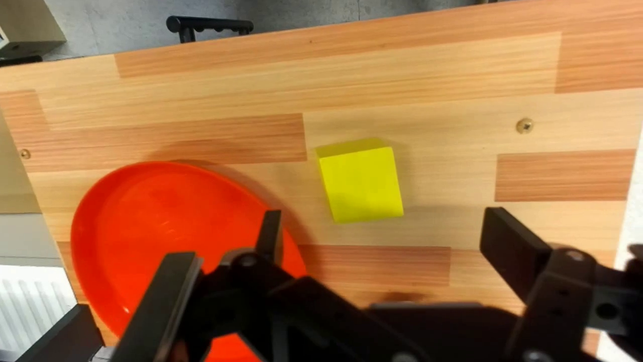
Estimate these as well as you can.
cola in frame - 0
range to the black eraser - Not in view
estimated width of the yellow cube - 4.0 cm
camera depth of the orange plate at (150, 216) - 27.0 cm
